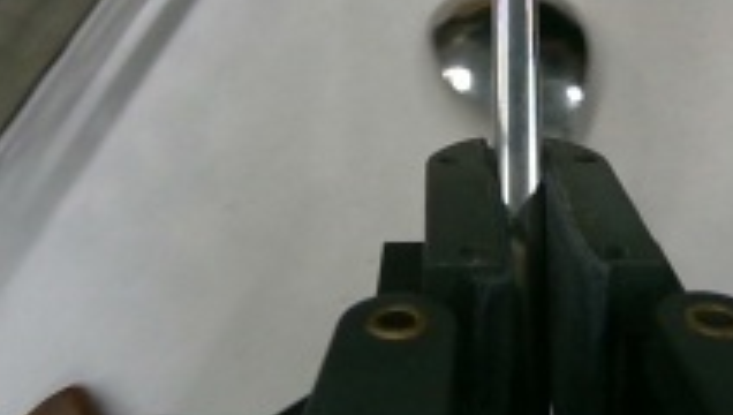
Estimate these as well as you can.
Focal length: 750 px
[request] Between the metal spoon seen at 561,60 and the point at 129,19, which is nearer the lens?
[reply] The metal spoon seen at 561,60.
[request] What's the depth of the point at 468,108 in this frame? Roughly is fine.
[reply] 18cm.
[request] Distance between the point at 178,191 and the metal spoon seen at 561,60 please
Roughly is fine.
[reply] 10cm.
